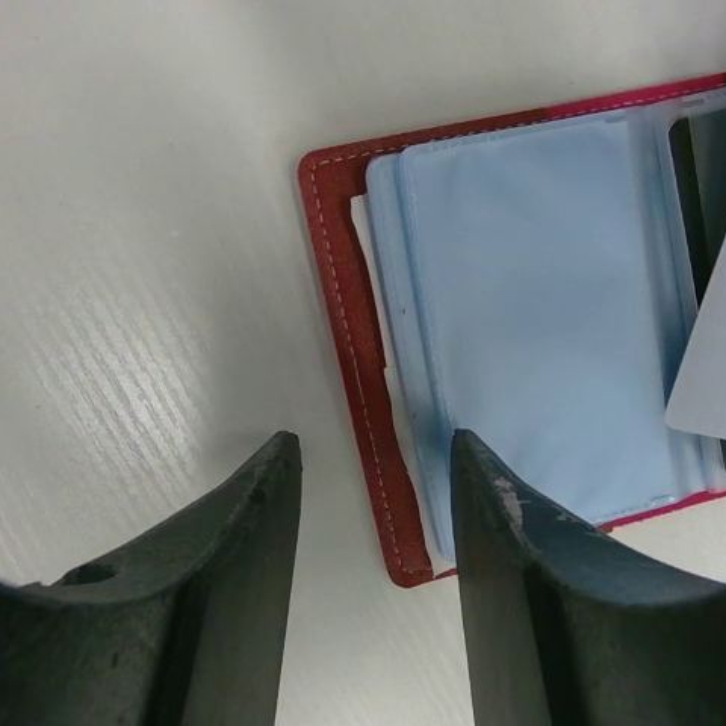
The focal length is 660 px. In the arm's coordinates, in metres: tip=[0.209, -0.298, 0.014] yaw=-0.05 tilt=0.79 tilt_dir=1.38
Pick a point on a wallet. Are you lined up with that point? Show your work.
Wallet: at (614, 144)
Going straight down, the gripper lands at: (372, 445)
Error right in the picture ~ 0.053 m
Error up in the picture ~ 0.067 m
Picture right, in the arm's axes = (cos(yaw), sin(yaw)) = (cos(-0.05), sin(-0.05)) = (0.999, -0.050)
Picture up, in the arm's axes = (-sin(yaw), cos(yaw)) = (0.050, 0.999)
Move = error right * picture right + error up * picture up = 0.053 * (0.999, -0.050) + 0.067 * (0.050, 0.999) = (0.056, 0.064) m
New position = tip + move = (0.209, -0.298) + (0.056, 0.064) = (0.265, -0.234) m
Length of the move = sqrt(0.056**2 + 0.064**2) = 0.085 m
Lined up (within 0.02 m)? 0.085 >= 0.02, so no
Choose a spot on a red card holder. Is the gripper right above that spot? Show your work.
Red card holder: at (333, 167)
Going straight down, the gripper lands at: (372, 445)
Error right in the picture ~ -0.009 m
Error up in the picture ~ 0.062 m
Picture right, in the arm's axes = (cos(yaw), sin(yaw)) = (cos(-0.05), sin(-0.05)) = (0.999, -0.050)
Picture up, in the arm's axes = (-sin(yaw), cos(yaw)) = (0.050, 0.999)
Move = error right * picture right + error up * picture up = -0.009 * (0.999, -0.050) + 0.062 * (0.050, 0.999) = (-0.006, 0.062) m
New position = tip + move = (0.209, -0.298) + (-0.006, 0.062) = (0.203, -0.236) m
Length of the move = sqrt((-0.006)**2 + 0.062**2) = 0.062 m
Lined up (within 0.02 m)? 0.062 >= 0.02, so no
